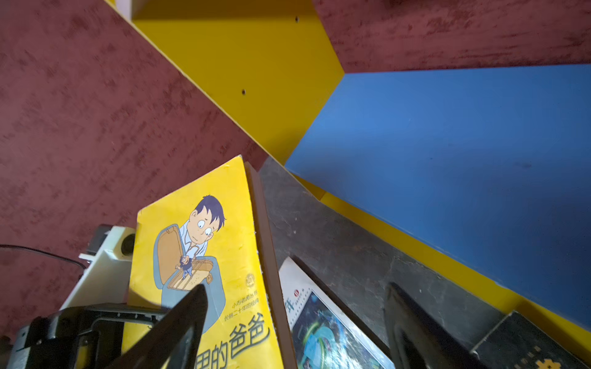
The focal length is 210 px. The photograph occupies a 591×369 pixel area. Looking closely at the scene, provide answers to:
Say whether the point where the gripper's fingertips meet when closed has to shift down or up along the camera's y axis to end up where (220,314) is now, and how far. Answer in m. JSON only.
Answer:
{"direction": "down", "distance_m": 0.046}

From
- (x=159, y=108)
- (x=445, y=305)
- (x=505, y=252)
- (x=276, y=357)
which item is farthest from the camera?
(x=159, y=108)

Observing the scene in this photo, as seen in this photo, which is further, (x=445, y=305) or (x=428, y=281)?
(x=428, y=281)

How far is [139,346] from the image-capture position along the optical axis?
2.43 inches

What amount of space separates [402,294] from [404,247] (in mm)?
275

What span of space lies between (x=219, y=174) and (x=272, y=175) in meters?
0.397

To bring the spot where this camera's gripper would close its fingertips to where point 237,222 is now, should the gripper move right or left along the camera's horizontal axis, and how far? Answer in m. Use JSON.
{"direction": "left", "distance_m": 0.046}

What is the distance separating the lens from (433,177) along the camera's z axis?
21.3 centimetres

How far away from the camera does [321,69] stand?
1.151 ft

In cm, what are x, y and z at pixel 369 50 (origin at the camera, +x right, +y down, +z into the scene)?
(18.4, -28.8, 49.1)

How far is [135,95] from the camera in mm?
465

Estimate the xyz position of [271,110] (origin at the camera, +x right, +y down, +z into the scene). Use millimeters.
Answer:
(-31, -100, 317)

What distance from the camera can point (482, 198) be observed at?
182 mm

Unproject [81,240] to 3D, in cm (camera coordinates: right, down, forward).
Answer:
(-48.4, 13.0, 47.4)

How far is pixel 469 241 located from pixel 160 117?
23.89 inches

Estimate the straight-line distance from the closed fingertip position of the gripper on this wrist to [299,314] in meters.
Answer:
0.319

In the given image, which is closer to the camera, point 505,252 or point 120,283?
point 505,252

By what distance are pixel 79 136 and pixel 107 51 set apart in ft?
0.565

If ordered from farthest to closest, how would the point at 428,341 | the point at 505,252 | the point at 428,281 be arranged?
the point at 428,281 > the point at 505,252 > the point at 428,341

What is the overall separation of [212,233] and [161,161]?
0.445m

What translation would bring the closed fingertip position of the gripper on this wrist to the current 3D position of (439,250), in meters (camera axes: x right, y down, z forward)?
(0.134, 0.010, 0.093)

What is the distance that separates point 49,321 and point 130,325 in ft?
0.176

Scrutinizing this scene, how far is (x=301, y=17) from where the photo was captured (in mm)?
301

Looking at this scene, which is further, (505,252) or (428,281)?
(428,281)

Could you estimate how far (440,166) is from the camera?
21.4 cm

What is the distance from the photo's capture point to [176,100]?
1.690 ft

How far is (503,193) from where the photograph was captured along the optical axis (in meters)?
0.175
